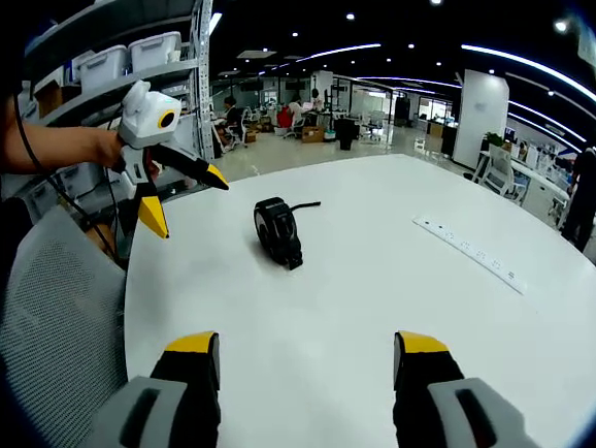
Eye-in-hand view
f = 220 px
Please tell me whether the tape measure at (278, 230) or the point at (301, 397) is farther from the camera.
I think the tape measure at (278, 230).
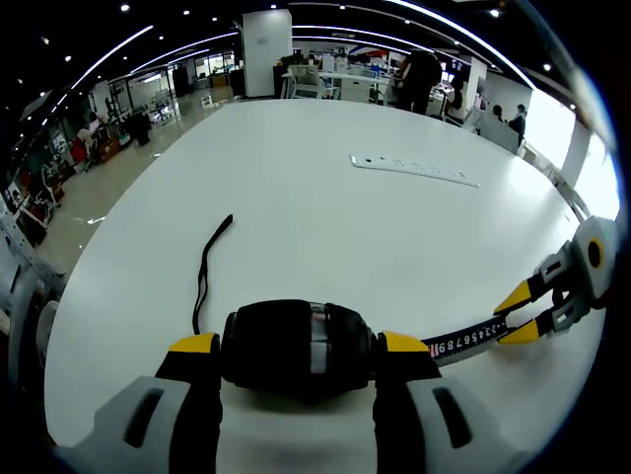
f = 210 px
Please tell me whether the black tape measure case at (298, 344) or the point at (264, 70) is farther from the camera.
I think the point at (264, 70).
